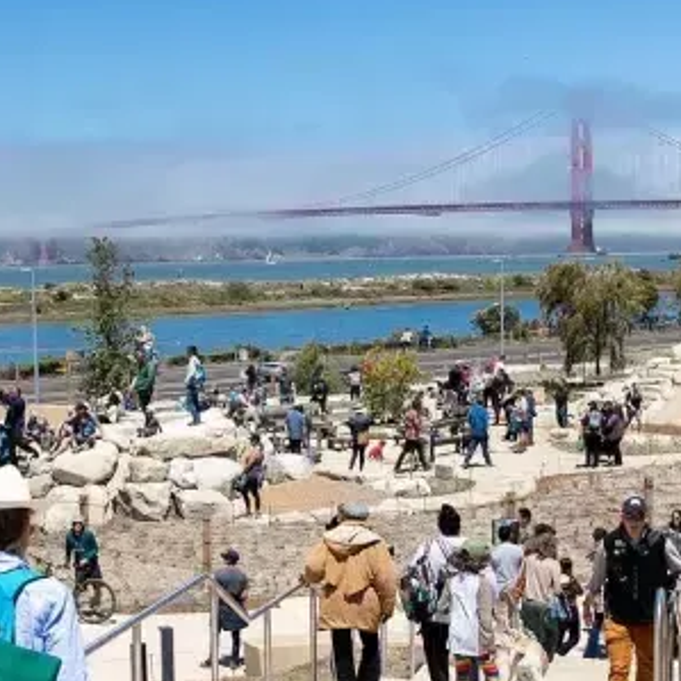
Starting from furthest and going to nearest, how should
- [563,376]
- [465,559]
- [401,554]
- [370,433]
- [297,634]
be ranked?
[563,376] → [370,433] → [401,554] → [297,634] → [465,559]

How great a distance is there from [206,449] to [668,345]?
3500 centimetres

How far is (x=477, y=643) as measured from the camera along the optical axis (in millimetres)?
8461

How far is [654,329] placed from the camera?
2666 inches

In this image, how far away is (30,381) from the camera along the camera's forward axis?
4857cm

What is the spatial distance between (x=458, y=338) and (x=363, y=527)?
53.5 meters

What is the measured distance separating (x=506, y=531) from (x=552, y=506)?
1100 centimetres

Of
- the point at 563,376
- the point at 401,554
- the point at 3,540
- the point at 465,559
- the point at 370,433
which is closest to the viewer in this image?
the point at 3,540

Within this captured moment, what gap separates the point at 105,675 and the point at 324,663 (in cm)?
187

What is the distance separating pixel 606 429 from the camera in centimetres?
2602

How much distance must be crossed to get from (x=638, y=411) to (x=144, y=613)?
26157 mm

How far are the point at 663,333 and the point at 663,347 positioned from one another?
31.4 feet

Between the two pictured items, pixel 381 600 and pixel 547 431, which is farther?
pixel 547 431

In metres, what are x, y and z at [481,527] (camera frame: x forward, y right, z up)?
(21.04, 1.89, -2.50)

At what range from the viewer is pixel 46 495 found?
23050mm

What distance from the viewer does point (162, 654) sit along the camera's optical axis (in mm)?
12616

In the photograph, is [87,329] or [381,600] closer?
[381,600]

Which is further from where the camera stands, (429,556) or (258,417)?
(258,417)

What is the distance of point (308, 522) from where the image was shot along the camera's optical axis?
21.8m

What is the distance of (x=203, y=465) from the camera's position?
23794 millimetres

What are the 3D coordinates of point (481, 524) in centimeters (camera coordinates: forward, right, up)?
(2121, 190, -249)

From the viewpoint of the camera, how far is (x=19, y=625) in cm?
381

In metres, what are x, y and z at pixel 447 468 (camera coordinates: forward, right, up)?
(25.31, 1.72, -2.05)
